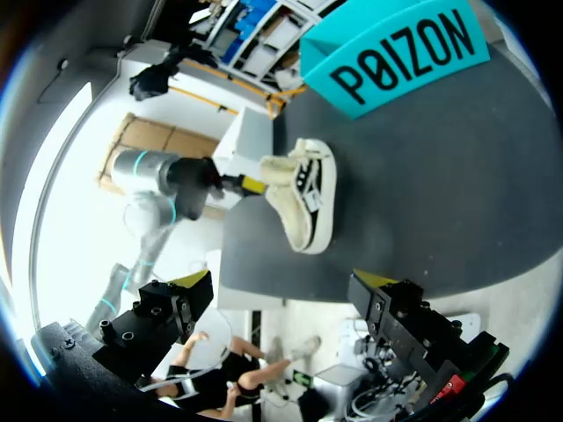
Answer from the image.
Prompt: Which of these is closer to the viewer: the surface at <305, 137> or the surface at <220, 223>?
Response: Looks like the surface at <305, 137>.

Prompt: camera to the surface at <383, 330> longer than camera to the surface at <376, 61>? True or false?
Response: false

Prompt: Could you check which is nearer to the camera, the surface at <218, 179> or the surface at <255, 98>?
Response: The surface at <218, 179> is closer to the camera.

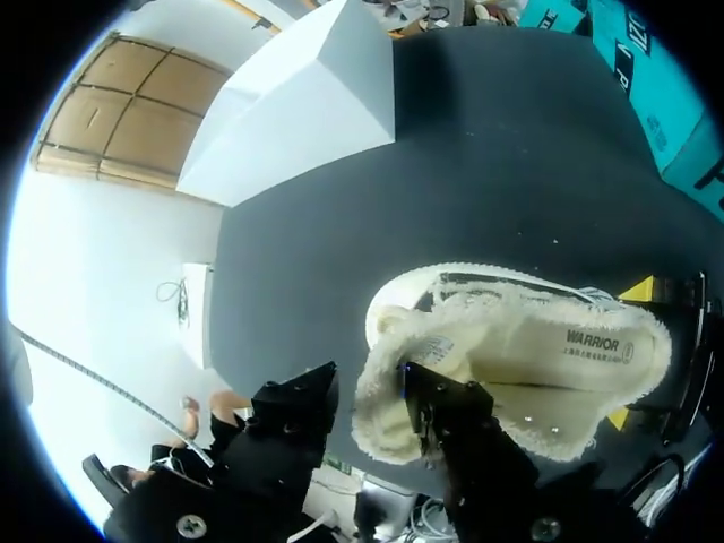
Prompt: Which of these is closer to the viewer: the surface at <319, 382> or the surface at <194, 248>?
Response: Looks like the surface at <319, 382>.

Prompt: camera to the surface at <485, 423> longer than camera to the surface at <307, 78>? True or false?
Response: false

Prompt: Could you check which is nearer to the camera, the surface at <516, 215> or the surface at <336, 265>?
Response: The surface at <516, 215> is closer to the camera.

